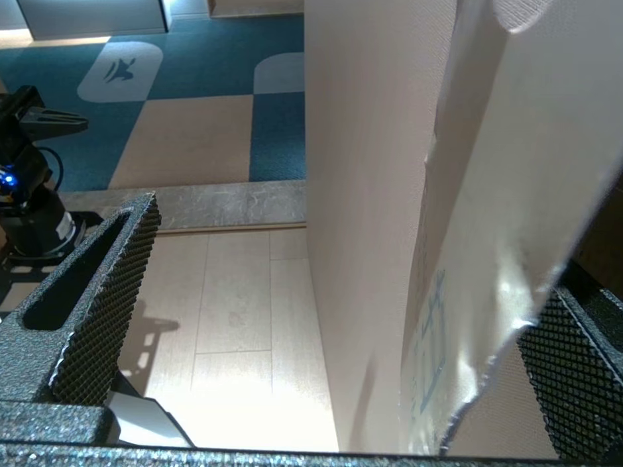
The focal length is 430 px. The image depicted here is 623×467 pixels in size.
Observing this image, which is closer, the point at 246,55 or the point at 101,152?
the point at 101,152

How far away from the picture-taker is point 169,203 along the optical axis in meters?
1.547

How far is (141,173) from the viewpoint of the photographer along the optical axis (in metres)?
1.705

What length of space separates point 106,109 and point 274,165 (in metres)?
1.045

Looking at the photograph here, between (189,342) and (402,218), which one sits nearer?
(402,218)

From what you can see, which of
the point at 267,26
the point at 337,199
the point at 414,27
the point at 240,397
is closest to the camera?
the point at 414,27

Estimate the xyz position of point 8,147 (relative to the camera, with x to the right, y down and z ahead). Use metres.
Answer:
(-0.350, -0.100, 0.472)

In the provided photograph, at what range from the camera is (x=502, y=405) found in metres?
0.210

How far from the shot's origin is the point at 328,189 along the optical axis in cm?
74.7

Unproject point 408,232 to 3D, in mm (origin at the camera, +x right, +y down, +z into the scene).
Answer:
(72, -1, 327)

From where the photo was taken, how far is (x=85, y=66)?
2.555 meters

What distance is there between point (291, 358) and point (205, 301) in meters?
0.312

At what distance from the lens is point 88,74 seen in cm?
246.3

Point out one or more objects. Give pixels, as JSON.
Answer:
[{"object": "sign", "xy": [506, 195]}]

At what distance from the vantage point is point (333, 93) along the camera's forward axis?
60.9cm

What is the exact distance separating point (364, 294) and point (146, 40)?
9.675 ft

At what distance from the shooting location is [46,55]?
2.723 m

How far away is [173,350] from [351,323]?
0.666m
